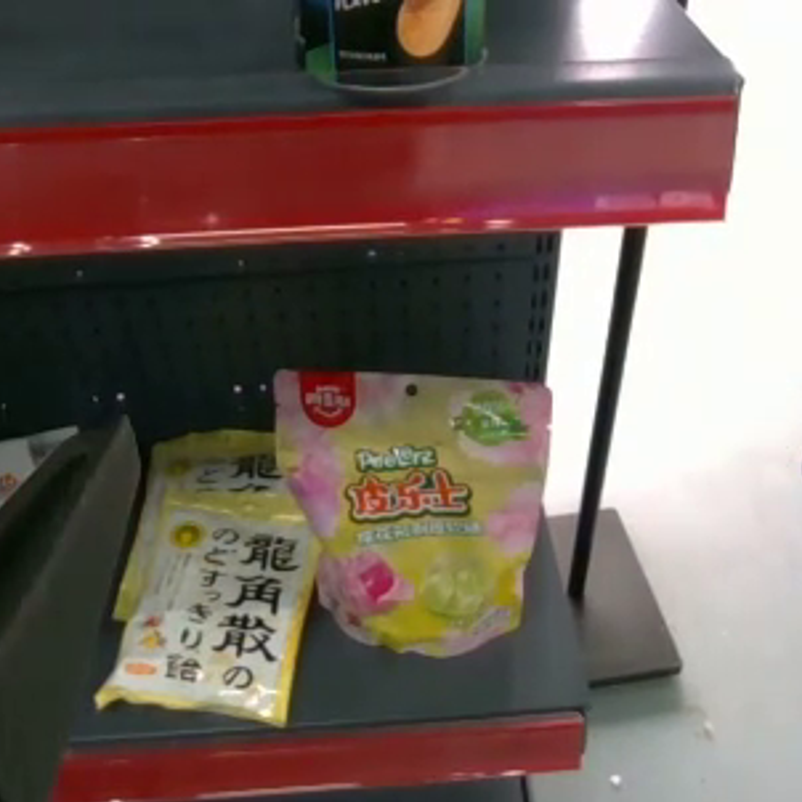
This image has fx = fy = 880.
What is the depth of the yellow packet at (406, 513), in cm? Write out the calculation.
Physical size ≈ 15.2 cm
Edge pixels: (304, 507), (537, 522)
Size in the image = √((537 − 304)² + (522 − 507)²) = 233 px
Depth = focal length × physical size ÷ size in the image = 880 × 15.2 ÷ 233 = 57.4 cm
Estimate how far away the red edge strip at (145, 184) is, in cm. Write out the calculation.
Physical size ≈ 3.8 cm
Edge pixels: (142, 124), (149, 249)
Size in the image = √((149 − 142)² + (249 − 124)²) = 125 px
Depth = focal length × physical size ÷ size in the image = 880 × 3.8 ÷ 125 = 26.8 cm
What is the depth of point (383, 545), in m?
0.580
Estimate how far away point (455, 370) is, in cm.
75.9
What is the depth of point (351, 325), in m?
0.726
